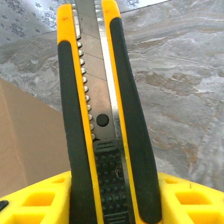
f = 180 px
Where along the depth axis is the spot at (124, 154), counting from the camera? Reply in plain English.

The spot at (124, 154) sits 7.3 cm from the camera.

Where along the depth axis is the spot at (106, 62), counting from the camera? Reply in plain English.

The spot at (106, 62) sits 7.9 cm from the camera.

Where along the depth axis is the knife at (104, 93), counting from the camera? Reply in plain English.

The knife at (104, 93) sits 7.8 cm from the camera.

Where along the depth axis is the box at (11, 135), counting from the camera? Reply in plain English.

The box at (11, 135) sits 17.6 cm from the camera.

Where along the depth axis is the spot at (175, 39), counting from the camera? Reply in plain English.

The spot at (175, 39) sits 36.3 cm from the camera.

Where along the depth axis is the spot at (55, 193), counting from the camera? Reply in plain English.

The spot at (55, 193) sits 7.1 cm from the camera.

